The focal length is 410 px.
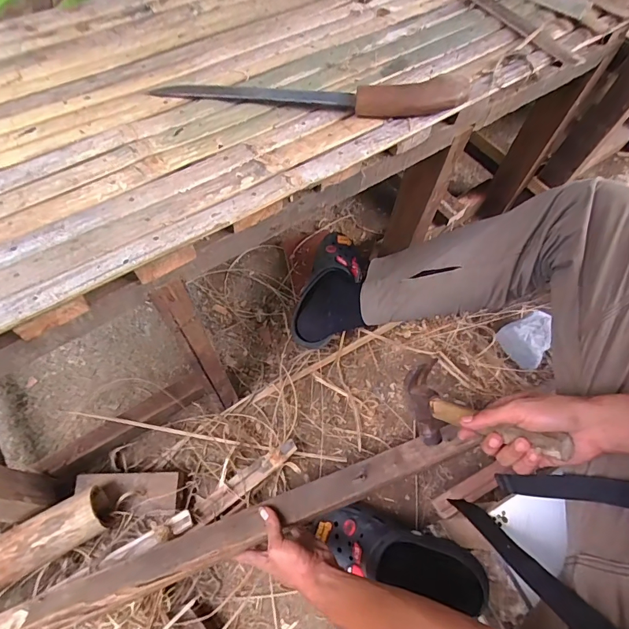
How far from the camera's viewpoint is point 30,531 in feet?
1.80

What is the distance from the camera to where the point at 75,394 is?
75.1 cm

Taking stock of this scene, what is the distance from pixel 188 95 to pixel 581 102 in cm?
68.6

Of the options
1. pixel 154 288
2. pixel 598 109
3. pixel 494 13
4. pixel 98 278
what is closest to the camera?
pixel 98 278

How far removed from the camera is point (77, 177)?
1.309 feet

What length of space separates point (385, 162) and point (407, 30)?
0.779 feet

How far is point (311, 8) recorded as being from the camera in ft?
1.93

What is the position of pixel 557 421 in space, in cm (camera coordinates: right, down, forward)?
(23.9, 10.6, 40.0)

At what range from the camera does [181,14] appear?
21.97 inches

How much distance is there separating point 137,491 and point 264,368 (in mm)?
299

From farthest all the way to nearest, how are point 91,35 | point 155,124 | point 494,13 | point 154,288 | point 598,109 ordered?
point 598,109
point 494,13
point 91,35
point 155,124
point 154,288

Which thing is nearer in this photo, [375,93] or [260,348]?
[375,93]

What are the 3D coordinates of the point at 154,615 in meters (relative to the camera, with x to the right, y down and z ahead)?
(-0.218, 0.411, 0.552)

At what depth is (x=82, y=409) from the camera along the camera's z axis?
72.6cm

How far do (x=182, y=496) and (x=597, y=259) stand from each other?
668mm

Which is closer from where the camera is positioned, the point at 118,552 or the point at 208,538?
the point at 208,538

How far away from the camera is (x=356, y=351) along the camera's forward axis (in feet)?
2.63

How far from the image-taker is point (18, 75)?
1.574 ft

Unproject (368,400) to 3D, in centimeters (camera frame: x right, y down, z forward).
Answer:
(10.1, 16.1, 75.4)

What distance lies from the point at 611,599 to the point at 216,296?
761 mm

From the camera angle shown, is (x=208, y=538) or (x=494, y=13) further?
(x=494, y=13)

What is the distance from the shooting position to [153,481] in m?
0.64

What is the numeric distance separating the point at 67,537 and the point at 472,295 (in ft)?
2.15
